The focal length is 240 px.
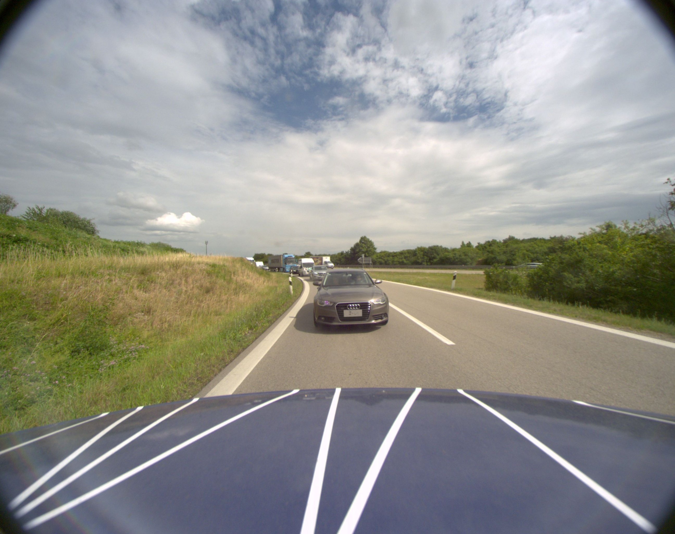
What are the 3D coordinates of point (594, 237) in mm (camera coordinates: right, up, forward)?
(13500, 1670, 12531)

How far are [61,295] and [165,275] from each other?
5147mm

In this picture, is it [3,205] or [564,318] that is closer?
[564,318]

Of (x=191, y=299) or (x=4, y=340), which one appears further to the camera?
(x=191, y=299)

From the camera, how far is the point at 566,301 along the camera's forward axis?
11913 mm

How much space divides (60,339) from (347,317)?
6.05m

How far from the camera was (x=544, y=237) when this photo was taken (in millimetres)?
66052

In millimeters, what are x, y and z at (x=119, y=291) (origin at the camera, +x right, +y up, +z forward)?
(-7089, -720, 7655)

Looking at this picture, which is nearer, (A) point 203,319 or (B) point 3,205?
(A) point 203,319

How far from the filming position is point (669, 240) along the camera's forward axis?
30.6ft

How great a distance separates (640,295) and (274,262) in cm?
5784

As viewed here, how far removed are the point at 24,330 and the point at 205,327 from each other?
12.7ft

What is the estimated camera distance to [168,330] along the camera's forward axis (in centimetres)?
730

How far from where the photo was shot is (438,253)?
2856 inches

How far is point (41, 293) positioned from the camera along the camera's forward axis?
5.43 metres

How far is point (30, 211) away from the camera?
40308 mm

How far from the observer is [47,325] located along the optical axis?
16.4 feet

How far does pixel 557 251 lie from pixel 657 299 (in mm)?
6106

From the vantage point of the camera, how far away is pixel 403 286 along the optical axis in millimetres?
16606

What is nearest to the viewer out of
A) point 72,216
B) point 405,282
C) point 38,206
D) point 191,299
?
point 191,299

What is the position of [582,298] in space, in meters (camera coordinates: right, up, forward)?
(11.63, -1.39, 11.33)

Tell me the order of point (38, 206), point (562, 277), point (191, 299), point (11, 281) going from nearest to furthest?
1. point (11, 281)
2. point (191, 299)
3. point (562, 277)
4. point (38, 206)

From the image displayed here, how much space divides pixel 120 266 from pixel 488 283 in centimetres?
2513
